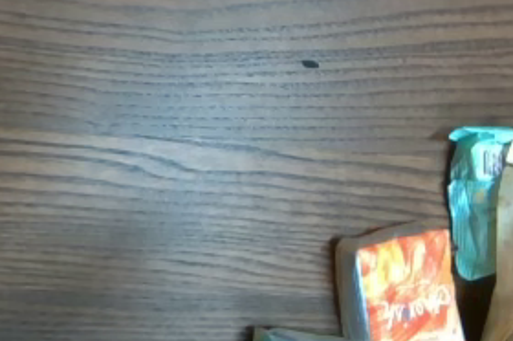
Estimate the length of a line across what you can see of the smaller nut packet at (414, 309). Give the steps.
Physical span ~ 5.5 cm
Endpoints: (341, 321), (455, 303)
Apparent span = sqrt((455 - 341)**2 + (321 - 303)**2) = 115 px
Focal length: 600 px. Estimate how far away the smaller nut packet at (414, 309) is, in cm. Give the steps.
Distance = focal length * physical span / apparent span = 600 * 5.5 / 115 = 28.7 cm
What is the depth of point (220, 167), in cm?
28.4
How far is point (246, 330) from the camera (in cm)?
28.8
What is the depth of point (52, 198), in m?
0.27
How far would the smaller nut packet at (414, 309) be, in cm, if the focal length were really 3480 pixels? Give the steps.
Distance = focal length * physical span / apparent span = 3480 * 5.5 / 115 = 166.4 cm
